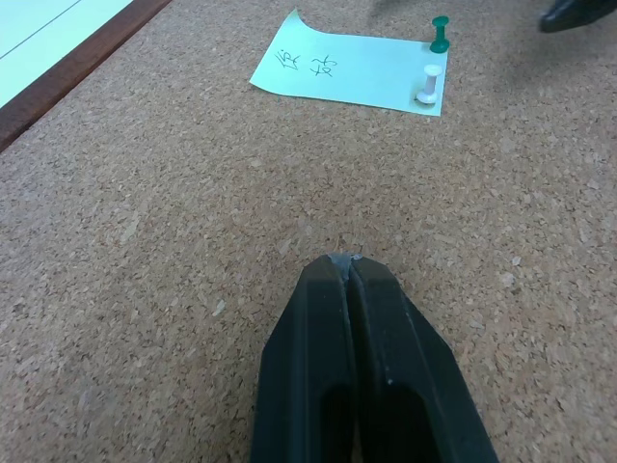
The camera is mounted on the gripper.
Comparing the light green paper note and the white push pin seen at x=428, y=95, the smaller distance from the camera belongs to the white push pin.
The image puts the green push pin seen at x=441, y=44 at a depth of 6.4 inches.
